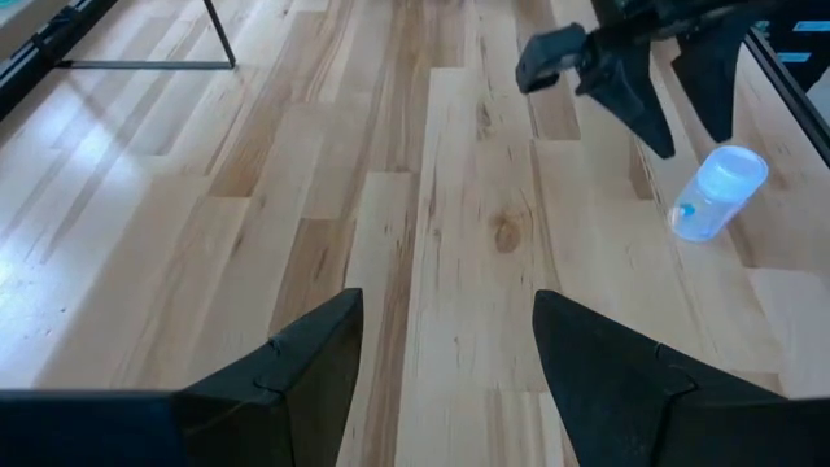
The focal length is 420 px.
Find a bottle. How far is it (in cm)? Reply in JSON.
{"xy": [728, 180], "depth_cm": 24.4}
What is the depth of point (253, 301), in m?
0.27
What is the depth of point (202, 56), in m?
0.45
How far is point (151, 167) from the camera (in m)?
0.35
